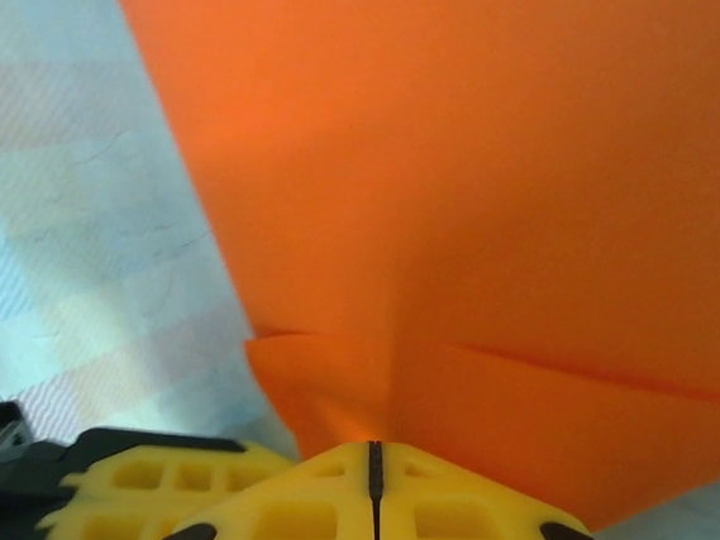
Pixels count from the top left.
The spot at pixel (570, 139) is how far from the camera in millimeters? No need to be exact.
57 mm.
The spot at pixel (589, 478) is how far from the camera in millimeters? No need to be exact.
69 mm.
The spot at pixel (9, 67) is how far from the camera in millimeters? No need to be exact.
168 mm.
